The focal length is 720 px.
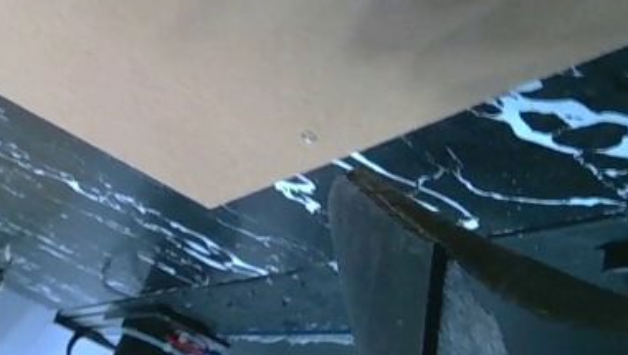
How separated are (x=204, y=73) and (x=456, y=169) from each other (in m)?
0.077

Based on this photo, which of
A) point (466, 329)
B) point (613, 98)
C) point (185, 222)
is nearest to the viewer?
point (466, 329)

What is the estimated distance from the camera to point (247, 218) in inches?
12.36

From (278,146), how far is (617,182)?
0.308ft

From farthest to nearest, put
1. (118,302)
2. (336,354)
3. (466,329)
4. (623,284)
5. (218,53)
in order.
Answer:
(118,302) → (336,354) → (623,284) → (218,53) → (466,329)

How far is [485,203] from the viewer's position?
9.07 inches

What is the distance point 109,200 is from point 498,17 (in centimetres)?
25.6

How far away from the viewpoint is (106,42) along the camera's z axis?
204 mm

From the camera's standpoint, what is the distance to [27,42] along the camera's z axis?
22.0 centimetres

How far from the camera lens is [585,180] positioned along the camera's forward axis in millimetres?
201

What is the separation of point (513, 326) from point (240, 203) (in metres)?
0.226

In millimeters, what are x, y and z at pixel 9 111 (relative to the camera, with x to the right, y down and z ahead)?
(-132, -28, 293)

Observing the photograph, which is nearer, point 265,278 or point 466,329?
point 466,329

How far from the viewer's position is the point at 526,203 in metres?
0.223

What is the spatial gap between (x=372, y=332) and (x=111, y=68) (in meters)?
0.128

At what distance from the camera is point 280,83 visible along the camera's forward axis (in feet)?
0.648

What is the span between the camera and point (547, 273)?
0.325 feet

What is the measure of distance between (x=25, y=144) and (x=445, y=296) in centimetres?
27.4

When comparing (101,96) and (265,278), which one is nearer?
(101,96)

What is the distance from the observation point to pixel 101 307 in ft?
2.317

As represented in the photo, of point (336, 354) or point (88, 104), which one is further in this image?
point (336, 354)

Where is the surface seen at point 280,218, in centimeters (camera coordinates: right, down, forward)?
(-1.5, 1.7, 30.0)

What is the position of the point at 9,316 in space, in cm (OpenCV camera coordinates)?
(-38.8, 18.1, 88.0)
